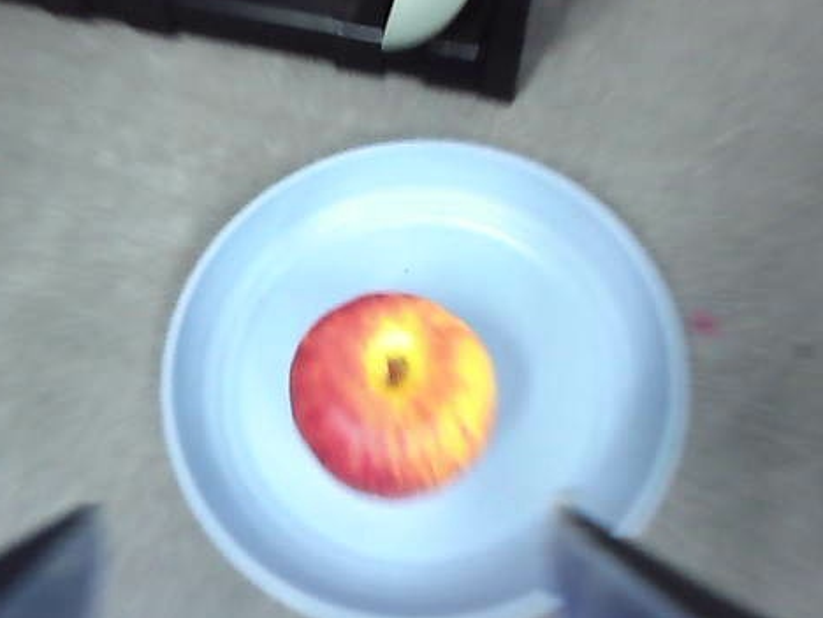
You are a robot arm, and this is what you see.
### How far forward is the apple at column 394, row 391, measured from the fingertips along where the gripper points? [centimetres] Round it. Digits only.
12

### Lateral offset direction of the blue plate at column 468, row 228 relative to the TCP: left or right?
right

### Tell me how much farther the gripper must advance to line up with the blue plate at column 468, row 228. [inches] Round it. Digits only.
9

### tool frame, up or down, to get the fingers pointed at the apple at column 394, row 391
down

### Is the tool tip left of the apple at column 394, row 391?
yes

